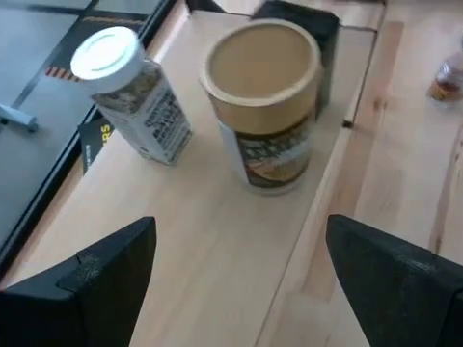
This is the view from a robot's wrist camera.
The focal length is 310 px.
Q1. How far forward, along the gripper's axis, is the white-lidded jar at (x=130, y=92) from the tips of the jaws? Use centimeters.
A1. 10.6 cm

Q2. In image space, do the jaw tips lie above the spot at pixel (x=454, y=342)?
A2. yes

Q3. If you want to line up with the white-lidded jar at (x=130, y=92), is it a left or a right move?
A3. left

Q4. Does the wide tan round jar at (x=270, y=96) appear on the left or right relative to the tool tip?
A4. right

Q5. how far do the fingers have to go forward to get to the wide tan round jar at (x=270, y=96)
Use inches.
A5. 1.9 in

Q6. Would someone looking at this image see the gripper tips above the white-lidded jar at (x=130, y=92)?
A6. no

